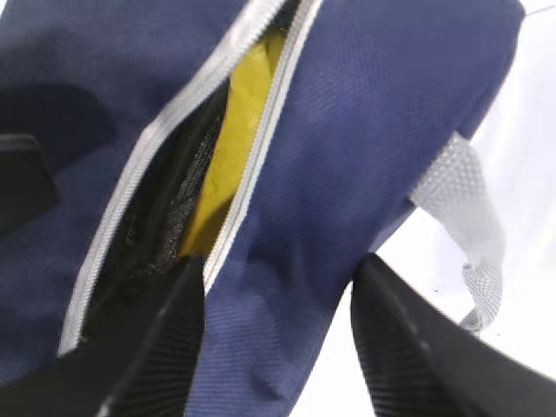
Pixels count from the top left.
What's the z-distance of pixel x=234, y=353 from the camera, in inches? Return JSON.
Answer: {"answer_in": 5.1}
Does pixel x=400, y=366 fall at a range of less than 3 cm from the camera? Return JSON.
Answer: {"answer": false}
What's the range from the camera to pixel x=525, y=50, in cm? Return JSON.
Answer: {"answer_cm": 28.9}
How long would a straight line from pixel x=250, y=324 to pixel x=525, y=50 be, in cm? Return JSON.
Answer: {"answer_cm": 27.3}
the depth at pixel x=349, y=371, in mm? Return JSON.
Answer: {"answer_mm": 326}
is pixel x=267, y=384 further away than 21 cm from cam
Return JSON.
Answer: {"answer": false}
